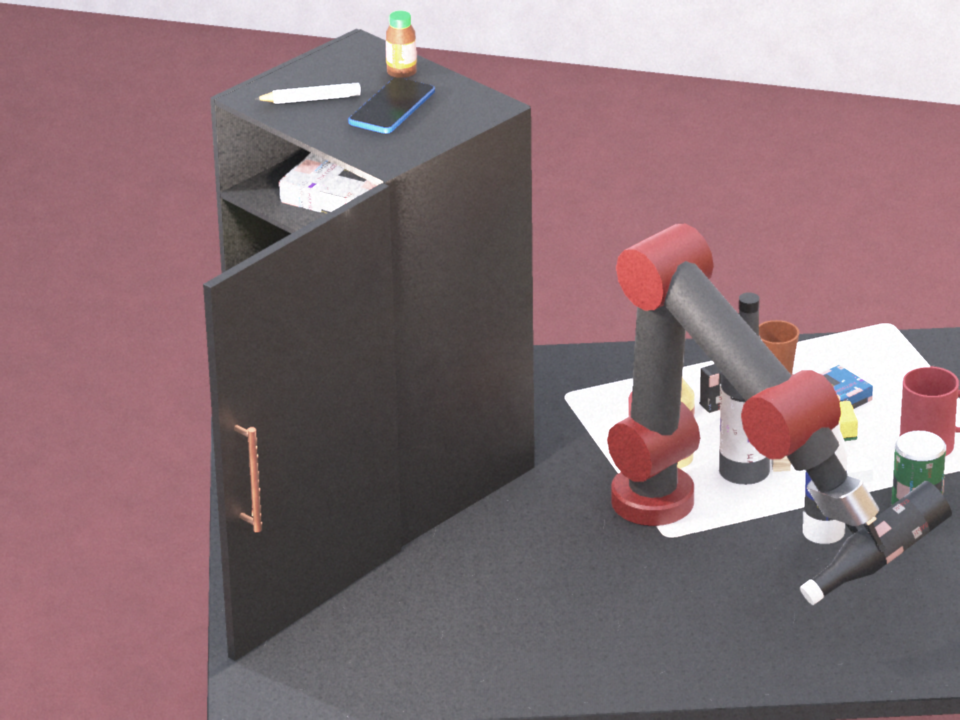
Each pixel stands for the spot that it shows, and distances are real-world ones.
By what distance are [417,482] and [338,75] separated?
23.36 inches

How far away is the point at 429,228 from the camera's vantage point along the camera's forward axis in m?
5.01

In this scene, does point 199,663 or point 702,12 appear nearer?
point 199,663

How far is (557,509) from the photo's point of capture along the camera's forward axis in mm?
5311

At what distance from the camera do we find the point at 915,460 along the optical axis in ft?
17.11

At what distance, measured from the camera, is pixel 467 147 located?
5.00m

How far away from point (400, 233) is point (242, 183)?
344mm

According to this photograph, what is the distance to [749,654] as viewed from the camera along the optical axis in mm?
5011

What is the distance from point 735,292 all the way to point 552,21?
1043 mm

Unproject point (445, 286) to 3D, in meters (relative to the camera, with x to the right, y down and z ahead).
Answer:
(-0.048, -0.103, 5.084)

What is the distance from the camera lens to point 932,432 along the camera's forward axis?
5.38 meters

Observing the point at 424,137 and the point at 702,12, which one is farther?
the point at 702,12

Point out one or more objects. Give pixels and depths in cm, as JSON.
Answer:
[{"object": "marker", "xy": [311, 93], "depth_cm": 509.2}]

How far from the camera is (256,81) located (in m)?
5.15

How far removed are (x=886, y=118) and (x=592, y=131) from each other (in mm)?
631

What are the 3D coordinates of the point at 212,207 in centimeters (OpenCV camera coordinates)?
(-55.2, -31.5, 748.2)

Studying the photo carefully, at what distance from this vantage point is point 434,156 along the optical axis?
496.1cm

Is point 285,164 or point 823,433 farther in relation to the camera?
point 285,164
